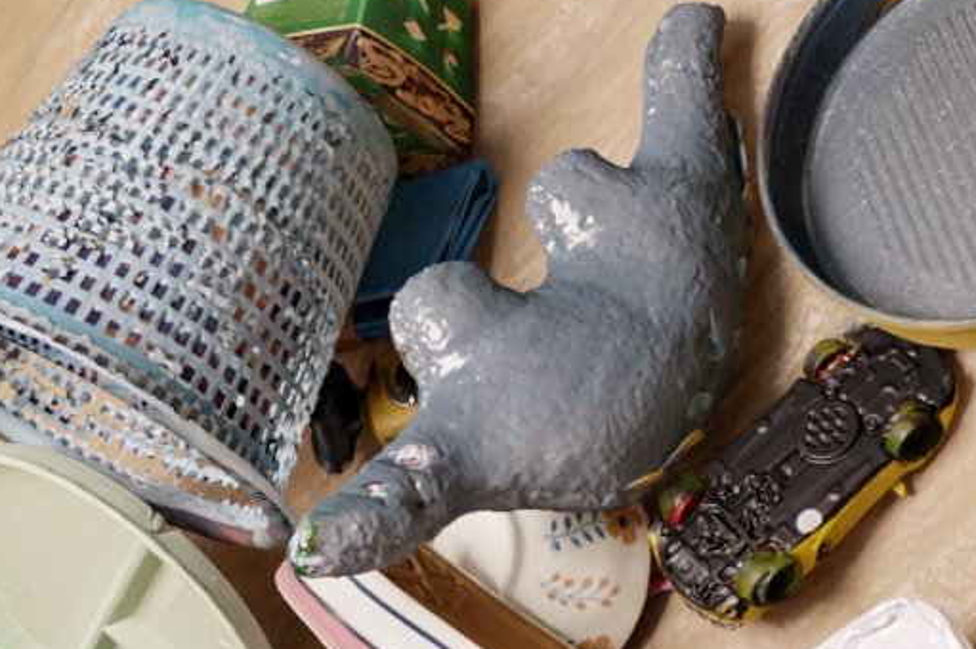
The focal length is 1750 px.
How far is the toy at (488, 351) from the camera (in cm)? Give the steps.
Opposite edges: (731, 115), (295, 573)
Actual size ≈ 27.5 cm
Size in pixels = √((731 - 295)² + (573 - 115)²) = 632 px
Depth = focal length · actual size / size in pixels = 1750 · 27.5 / 632 = 76.1 cm
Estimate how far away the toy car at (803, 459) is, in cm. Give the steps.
Opposite edges: (676, 595), (942, 350)
Actual size ≈ 15.5 cm
Size in pixels = √((942 - 676)² + (595 - 350)²) = 362 px
Depth = focal length · actual size / size in pixels = 1750 · 15.5 / 362 = 74.9 cm
